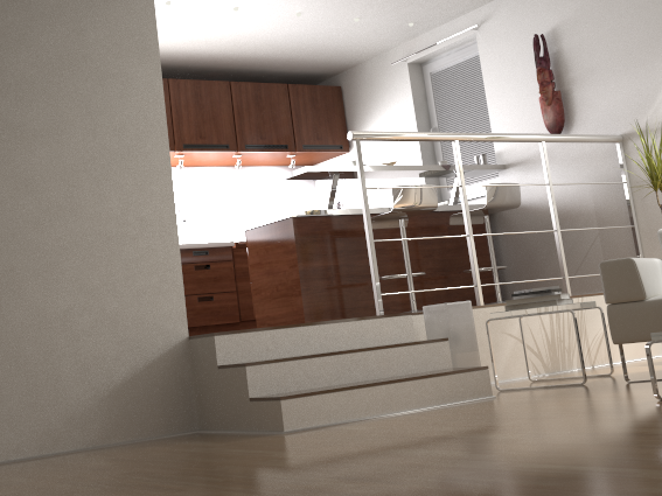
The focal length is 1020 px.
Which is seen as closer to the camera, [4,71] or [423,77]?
[4,71]

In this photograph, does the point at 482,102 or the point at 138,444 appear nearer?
the point at 138,444

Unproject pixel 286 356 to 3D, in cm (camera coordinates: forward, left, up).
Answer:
(500, 22, -52)

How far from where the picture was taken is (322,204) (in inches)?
393

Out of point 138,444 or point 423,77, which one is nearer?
point 138,444

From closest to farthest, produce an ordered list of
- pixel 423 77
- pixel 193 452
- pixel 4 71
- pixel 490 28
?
pixel 193 452
pixel 4 71
pixel 490 28
pixel 423 77

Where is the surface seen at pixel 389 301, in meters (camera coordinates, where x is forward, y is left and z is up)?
(7.39, -0.41, -0.37)

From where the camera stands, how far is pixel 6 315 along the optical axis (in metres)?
4.46

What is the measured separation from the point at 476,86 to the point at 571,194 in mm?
1383

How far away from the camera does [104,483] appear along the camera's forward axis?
3264 mm

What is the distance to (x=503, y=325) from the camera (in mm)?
6222

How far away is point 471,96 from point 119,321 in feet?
15.0

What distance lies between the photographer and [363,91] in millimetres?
9369

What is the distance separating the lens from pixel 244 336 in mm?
4875

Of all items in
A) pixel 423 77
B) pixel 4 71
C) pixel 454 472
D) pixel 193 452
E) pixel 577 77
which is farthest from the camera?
pixel 423 77

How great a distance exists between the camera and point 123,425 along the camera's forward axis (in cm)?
472

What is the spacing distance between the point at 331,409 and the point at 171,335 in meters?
0.92

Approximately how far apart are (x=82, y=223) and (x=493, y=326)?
2617mm

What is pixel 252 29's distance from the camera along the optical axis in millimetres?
7896

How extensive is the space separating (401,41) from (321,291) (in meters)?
2.80

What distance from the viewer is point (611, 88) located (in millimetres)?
7198

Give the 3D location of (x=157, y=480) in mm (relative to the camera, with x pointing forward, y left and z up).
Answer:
(3211, 541, -717)

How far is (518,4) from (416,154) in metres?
1.64
